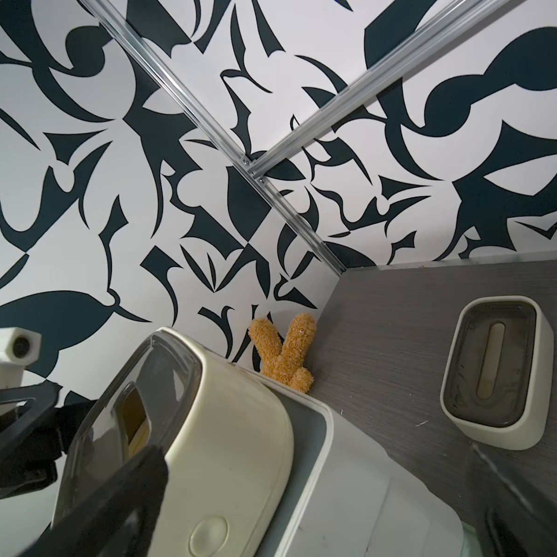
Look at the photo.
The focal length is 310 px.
Physically, the dark lid at pixel (488,368) is about 18 cm in length.
The scene depth at the dark lid at pixel (488,368) is 45 cm.
distance from the brown plush bunny at pixel (281,358) to the dark lid at pixel (488,368) is roughly 49 cm
From the viewpoint of this photo, the brown plush bunny at pixel (281,358) is 79 cm away.
